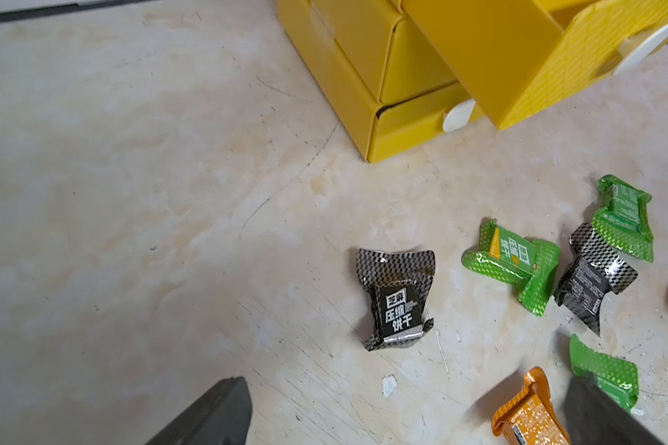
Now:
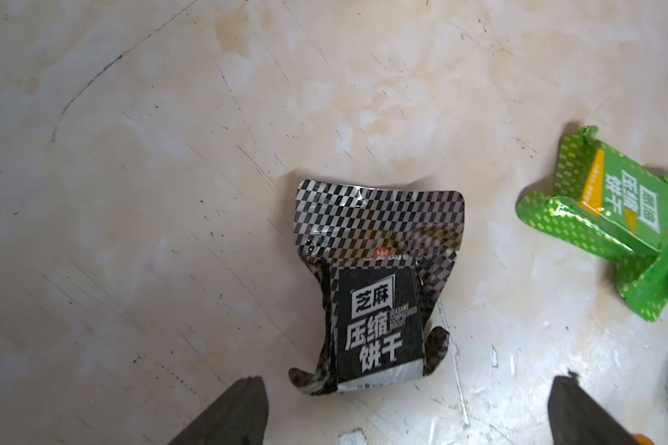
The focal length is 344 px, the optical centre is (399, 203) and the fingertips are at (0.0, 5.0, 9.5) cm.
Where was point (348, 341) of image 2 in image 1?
[386, 318]
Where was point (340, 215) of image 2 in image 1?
[376, 264]
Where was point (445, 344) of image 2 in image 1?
[433, 326]
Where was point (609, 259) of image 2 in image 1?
[512, 284]
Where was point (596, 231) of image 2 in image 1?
[501, 268]
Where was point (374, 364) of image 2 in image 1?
[399, 328]
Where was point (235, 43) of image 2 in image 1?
[320, 190]
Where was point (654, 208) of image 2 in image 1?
[526, 254]
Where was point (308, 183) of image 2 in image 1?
[360, 250]
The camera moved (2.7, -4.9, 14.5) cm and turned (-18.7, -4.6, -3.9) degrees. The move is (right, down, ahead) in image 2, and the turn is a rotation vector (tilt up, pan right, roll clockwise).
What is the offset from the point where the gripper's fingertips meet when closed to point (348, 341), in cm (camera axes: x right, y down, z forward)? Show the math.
Same point in image 1: (386, 318)
Lens distortion: small
With the camera's turn undone = (386, 318) rotated by (18.7, 4.6, 3.9) degrees = (410, 202)
Shift in y = 202 − 341 = -139 px
Pixels from centre = 202 − 203 = -1 px
Depth = (focal length × move down − pixels from centre × move ahead) ÷ shift = (344 × (-4.9) − (-1) × 14.5) ÷ (-139) = (-1685.6 − (-14.5)) ÷ (-139) = -1671.1 ÷ (-139) = 12.0 cm
Right of the camera ≈ -1.8 cm
Down from the camera ≈ 4.6 cm
Offset = (right, down, depth) − fingertips = (-1.8, 4.6, 12.0) − (0.0, 5.0, 9.5) = (-1.8, -0.4, 2.5) cm
Is that point where the fingertips would close? no
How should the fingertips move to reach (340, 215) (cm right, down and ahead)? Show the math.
Same point in image 1: (376, 264)
Lens distortion: small
With the camera's turn undone = (376, 264) rotated by (18.7, 4.6, 3.9) degrees = (404, 150)
Shift in y = 150 − 215 = -65 px
Pixels from centre = 150 − 203 = -53 px
Depth = (focal length × move down − pixels from centre × move ahead) ÷ shift = (344 × (-4.9) − (-53) × 14.5) ÷ (-65) = (-1685.6 − (-768.5)) ÷ (-65) = -917.1 ÷ (-65) = 14.1 cm
Right of the camera = (x − centre x) × depth ÷ focal length = (340 − 399) × 14.1 ÷ 344 = -2.4 cm
Down from the camera = (y − centre y) × depth ÷ focal length = (215 − 203) × 14.1 ÷ 344 = 0.5 cm
Offset = (right, down, depth) − fingertips = (-2.4, 0.5, 14.1) − (0.0, 5.0, 9.5) = (-2.4, -4.5, 4.6) cm
Is that point where the fingertips would close? no
